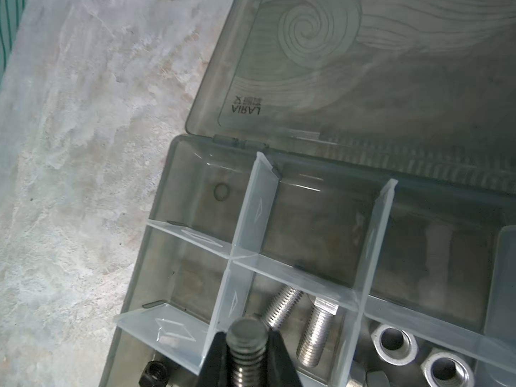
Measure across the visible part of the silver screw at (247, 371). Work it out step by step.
Physical size ≈ 1.1 cm
Endpoints: (229, 371), (265, 371)
Apparent size = 265 - 229 = 36 px
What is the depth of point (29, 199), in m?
0.308
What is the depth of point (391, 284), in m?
0.161
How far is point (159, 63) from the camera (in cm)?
26.4
